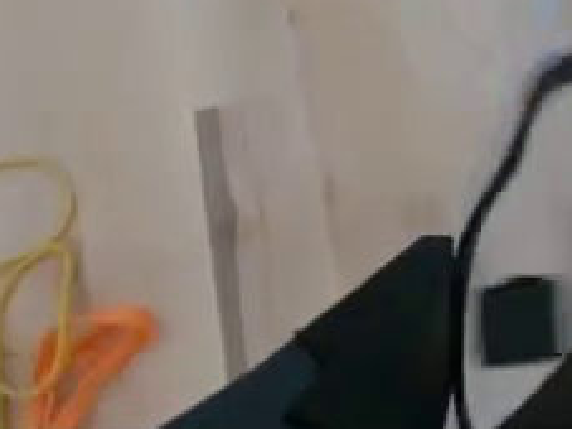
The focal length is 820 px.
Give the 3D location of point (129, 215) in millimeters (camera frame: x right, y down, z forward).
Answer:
(-56, -1, 331)

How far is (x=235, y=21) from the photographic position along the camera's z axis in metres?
0.348

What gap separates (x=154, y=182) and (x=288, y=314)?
0.242ft

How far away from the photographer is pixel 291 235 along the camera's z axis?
317 mm

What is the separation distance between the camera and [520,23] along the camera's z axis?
1.066 ft

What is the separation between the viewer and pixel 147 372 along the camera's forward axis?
31.2 cm

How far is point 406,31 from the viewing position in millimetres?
333

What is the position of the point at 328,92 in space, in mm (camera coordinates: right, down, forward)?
(18, -49, 331)

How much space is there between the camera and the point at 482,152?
31.2 centimetres

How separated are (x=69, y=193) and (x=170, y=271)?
0.168ft

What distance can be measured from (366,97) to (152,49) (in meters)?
0.091

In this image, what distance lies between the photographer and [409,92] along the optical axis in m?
0.325

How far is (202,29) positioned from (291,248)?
0.335 feet

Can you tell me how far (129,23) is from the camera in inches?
14.01

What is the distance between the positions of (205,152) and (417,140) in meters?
0.082

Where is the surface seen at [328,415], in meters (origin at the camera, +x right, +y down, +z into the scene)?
(0.004, 0.016, 0.069)

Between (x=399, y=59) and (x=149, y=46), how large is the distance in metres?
0.102

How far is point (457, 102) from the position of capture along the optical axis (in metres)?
0.320
